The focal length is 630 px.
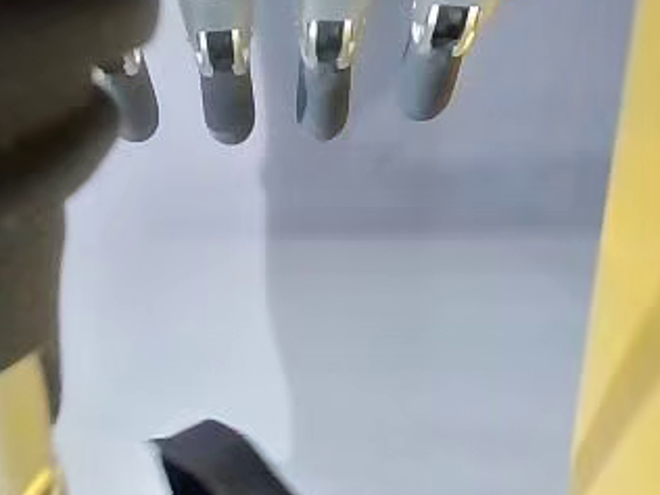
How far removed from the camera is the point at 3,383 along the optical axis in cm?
8.8

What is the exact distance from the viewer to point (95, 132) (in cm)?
7.4

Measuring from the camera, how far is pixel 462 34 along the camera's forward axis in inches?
8.12

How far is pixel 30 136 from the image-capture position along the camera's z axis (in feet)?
0.22

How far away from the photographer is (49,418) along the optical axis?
105mm

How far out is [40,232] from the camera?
7.5 centimetres

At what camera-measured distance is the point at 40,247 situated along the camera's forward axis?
3.02 inches

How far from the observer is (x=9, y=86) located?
0.06 m

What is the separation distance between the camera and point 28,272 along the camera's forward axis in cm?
7.7
